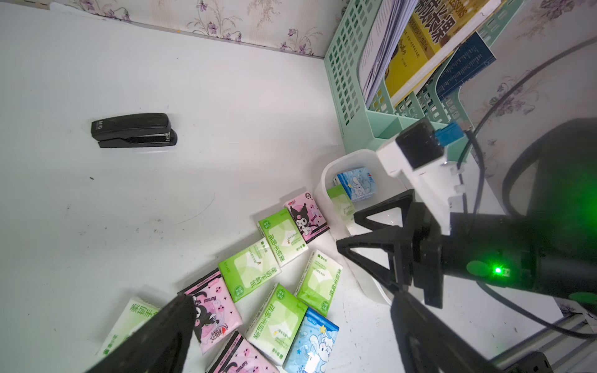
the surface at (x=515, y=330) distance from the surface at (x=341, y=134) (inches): 20.4
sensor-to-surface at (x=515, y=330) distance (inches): 16.6
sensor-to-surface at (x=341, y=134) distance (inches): 19.4
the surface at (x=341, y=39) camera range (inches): 20.2
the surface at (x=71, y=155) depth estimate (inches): 12.0
